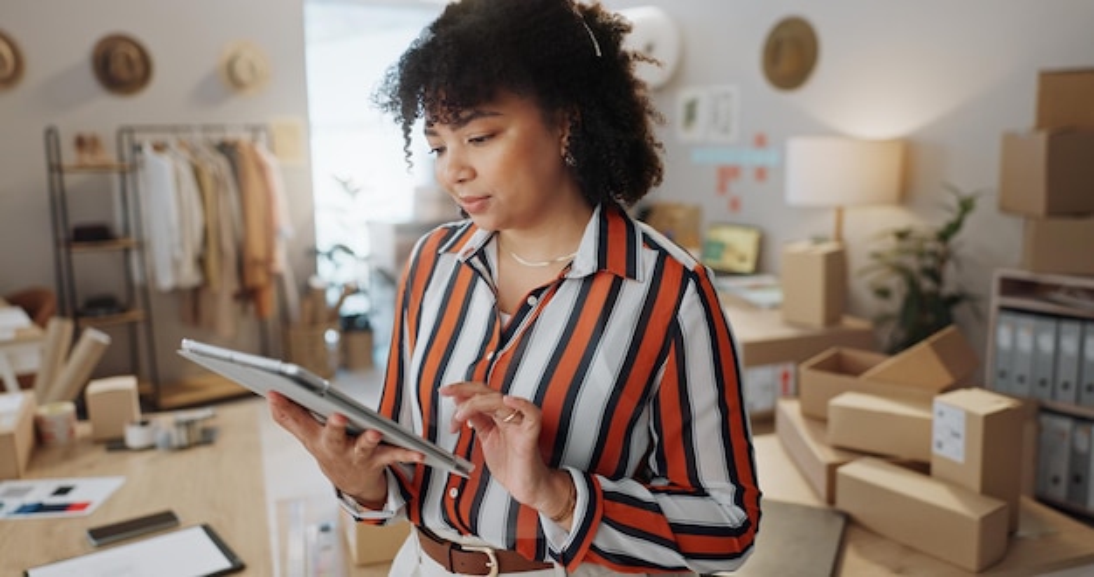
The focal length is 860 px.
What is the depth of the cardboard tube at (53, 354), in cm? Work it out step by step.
Opposite edges: (60, 317), (40, 404)
True size ≈ 37.6 cm
Size in pixels = √((60 − 40)² + (404 − 317)²) = 89 px
Depth = focal length × true size / size in pixels = 860 × 37.6 / 89 = 363.3 cm
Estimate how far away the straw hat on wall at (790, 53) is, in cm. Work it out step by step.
Opposite edges: (789, 16), (789, 91)
True size ≈ 39.0 cm
Size in pixels = 91 − 16 = 75 px
Depth = focal length × true size / size in pixels = 860 × 39.0 / 75 = 447.2 cm
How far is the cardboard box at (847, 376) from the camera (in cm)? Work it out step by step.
Opposite edges: (804, 414), (934, 392)
True size ≈ 32.3 cm
Size in pixels = √((934 − 804)² + (414 − 392)²) = 132 px
Depth = focal length × true size / size in pixels = 860 × 32.3 / 132 = 210.4 cm
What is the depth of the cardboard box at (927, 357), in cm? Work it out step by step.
Opposite edges: (861, 379), (958, 328)
True size ≈ 25.0 cm
Size in pixels = √((958 − 861)² + (379 − 328)²) = 110 px
Depth = focal length × true size / size in pixels = 860 × 25.0 / 110 = 195.5 cm
